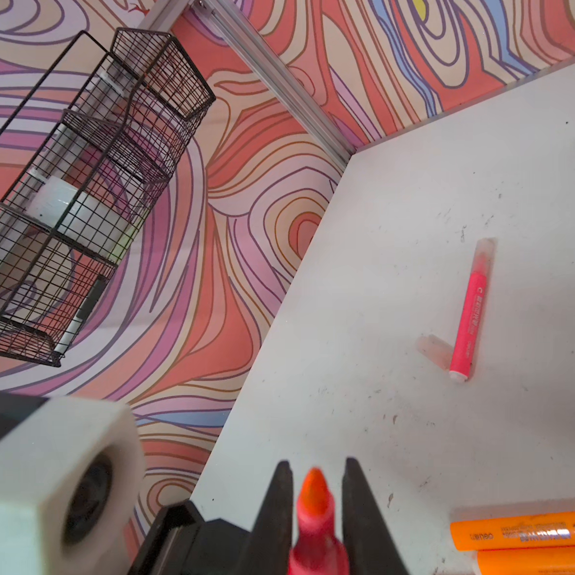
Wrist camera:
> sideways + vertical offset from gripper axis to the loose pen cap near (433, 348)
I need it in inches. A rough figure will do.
5 inches to the right; 4 inches down
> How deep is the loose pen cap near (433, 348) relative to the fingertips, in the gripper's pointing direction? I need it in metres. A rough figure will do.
0.19 metres
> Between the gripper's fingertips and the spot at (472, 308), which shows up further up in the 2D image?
the spot at (472, 308)
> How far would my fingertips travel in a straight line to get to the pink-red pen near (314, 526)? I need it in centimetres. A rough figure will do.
2 centimetres
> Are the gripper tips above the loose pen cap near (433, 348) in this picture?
no
